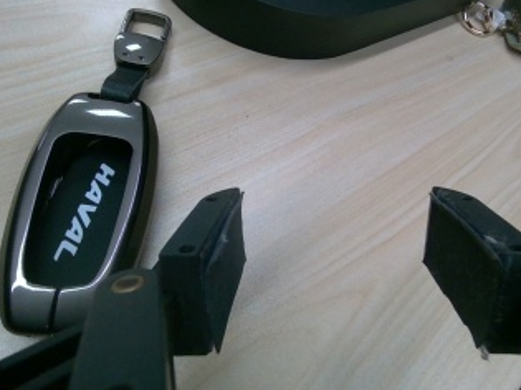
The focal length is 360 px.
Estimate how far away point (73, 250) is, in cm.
11.3
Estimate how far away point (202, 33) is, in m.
0.190
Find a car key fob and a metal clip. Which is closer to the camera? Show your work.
Car key fob: at (80, 205), depth ≈ 12.0 cm
Metal clip: at (139, 48), depth ≈ 16.2 cm
Comparison: 12.0 < 16.2
Closer to the camera: car key fob
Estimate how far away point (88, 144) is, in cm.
12.9
